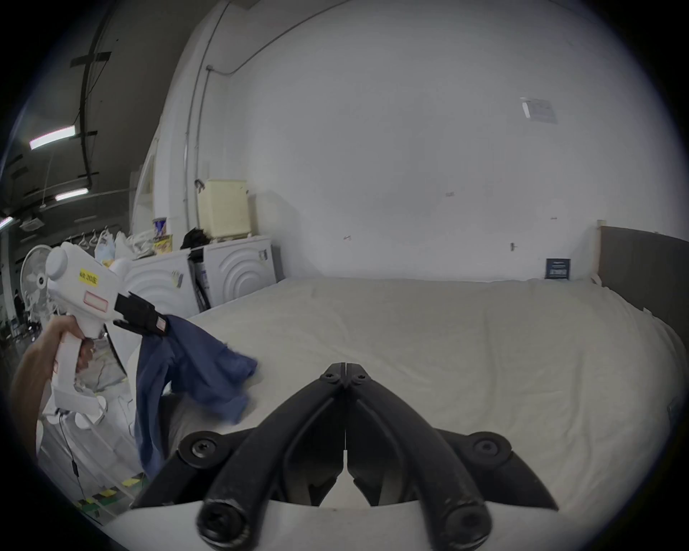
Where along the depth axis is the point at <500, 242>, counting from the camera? 0.849 meters
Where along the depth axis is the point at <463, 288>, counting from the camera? 0.817 meters
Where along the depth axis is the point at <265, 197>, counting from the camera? 1.565 meters
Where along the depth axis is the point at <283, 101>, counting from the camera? 1.252 meters
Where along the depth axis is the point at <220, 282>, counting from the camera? 1.081 meters
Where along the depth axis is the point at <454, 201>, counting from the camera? 0.923 meters
